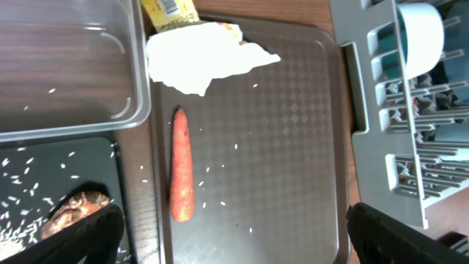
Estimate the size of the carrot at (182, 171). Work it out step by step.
Physical size ~ 13.7 cm
Edge pixels: (182, 108), (182, 221)
Size in the image = 221 - 108 = 113 px
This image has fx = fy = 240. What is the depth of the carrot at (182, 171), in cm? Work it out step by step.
Depth = focal length * physical size / size in the image = 240 * 13.7 / 113 = 29.1 cm
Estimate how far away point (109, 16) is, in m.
0.25
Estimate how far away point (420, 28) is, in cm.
31.1
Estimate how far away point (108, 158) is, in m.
0.27
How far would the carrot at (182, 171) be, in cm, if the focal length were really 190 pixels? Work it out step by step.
Depth = focal length * physical size / size in the image = 190 * 13.7 / 113 = 23.0 cm
